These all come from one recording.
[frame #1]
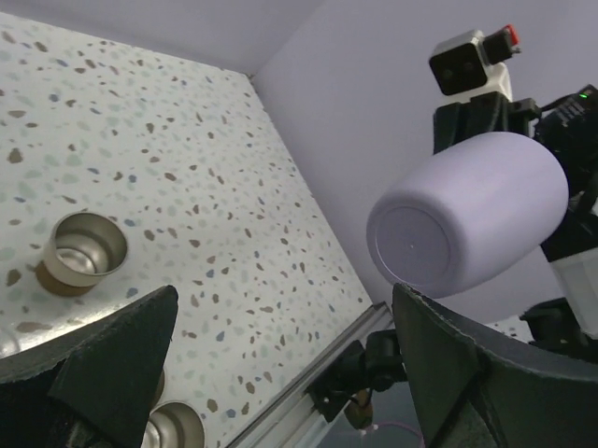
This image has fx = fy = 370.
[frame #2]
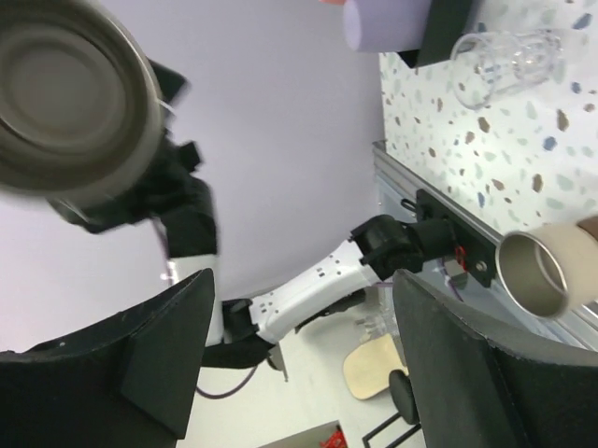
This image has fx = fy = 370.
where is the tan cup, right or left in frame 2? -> right
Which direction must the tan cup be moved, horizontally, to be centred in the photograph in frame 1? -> right
